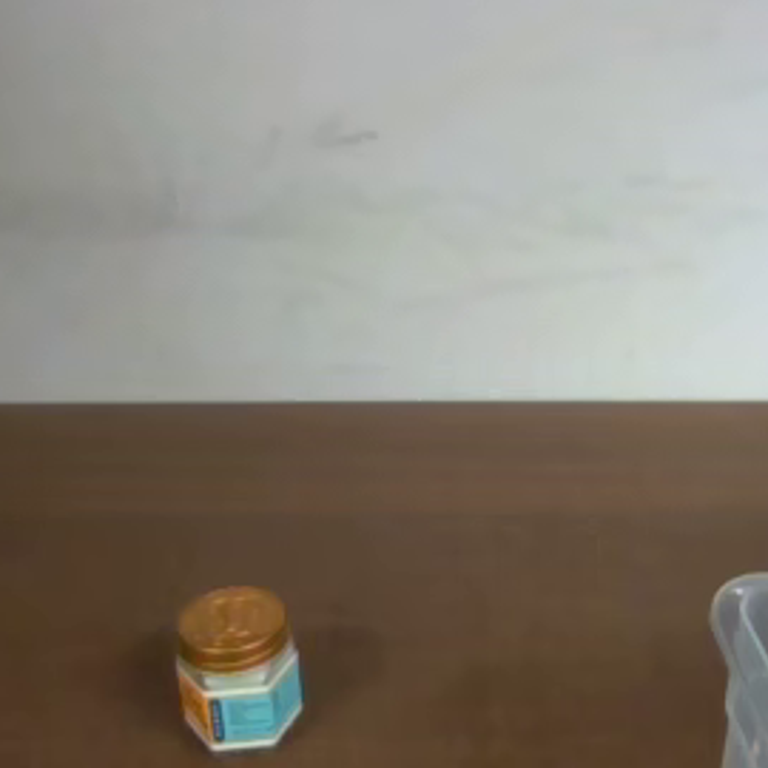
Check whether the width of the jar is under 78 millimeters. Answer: Yes
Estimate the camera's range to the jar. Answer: Approx. 323 millimeters
